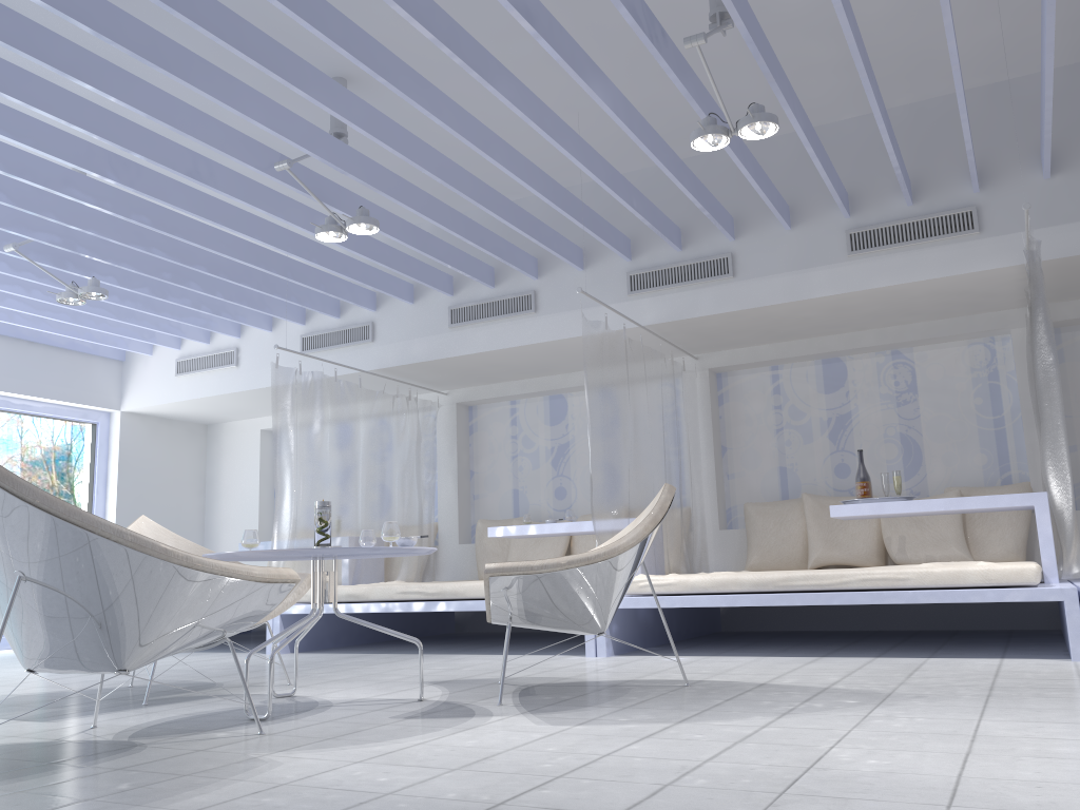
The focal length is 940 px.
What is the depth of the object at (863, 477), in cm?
532.0
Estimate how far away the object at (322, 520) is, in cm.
344.3
